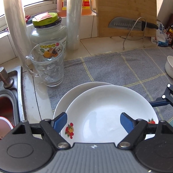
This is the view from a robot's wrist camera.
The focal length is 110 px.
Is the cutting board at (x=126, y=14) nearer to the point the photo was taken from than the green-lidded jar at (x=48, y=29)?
no
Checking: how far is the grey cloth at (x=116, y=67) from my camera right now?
about 33 centimeters
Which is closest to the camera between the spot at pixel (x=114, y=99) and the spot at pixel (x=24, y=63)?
the spot at pixel (x=114, y=99)
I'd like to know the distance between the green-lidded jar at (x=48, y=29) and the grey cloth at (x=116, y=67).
about 24 centimeters
